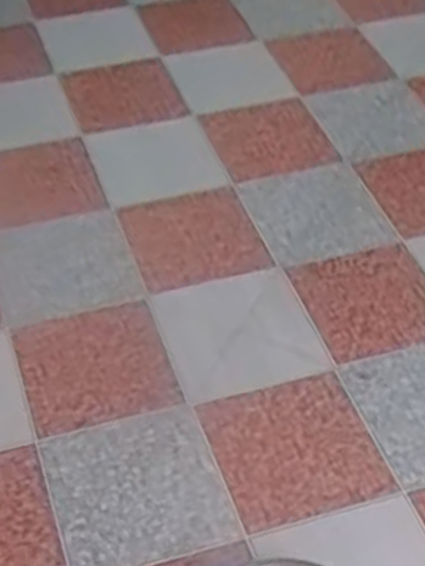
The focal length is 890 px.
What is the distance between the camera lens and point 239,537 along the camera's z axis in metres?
0.927

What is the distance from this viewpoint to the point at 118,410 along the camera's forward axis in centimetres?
105.5

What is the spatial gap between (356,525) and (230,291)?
377 millimetres

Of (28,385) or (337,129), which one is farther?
(337,129)

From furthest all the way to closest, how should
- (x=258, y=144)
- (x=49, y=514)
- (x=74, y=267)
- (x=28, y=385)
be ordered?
(x=258, y=144), (x=74, y=267), (x=28, y=385), (x=49, y=514)

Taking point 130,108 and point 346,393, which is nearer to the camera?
point 346,393

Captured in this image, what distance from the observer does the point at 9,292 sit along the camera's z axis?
1.153 m

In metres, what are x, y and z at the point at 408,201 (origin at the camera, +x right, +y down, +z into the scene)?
(0.285, -0.118, 1.318)

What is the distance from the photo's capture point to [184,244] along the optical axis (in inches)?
49.16

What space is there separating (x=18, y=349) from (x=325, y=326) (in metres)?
0.393

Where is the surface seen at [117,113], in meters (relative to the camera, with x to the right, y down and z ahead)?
(-0.156, -0.276, 1.474)

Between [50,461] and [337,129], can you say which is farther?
[337,129]

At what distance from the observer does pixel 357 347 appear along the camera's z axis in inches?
44.10

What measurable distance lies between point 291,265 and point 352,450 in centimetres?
30.2

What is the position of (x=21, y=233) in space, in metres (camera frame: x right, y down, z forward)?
(-0.269, -0.070, 1.245)

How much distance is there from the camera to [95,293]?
117.4 cm

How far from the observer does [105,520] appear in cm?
94.6

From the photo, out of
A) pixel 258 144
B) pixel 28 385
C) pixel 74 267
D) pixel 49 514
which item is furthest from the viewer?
pixel 258 144

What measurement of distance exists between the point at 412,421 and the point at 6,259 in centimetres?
57.0

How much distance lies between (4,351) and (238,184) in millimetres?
430

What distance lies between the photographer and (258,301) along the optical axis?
1169mm

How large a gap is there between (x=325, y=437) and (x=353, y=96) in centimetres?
64.5

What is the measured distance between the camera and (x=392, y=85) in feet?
4.857
